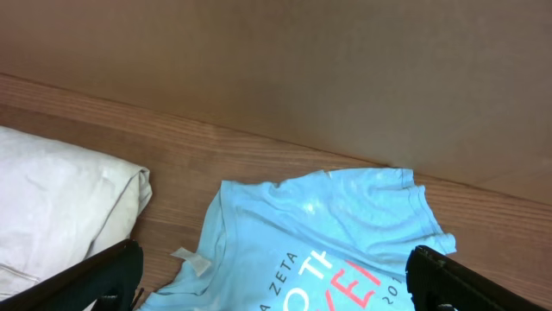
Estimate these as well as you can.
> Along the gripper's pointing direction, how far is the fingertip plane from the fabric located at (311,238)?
24.3 cm.
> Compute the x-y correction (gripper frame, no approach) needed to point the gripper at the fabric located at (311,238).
5.1 cm to the right and 21.4 cm down.
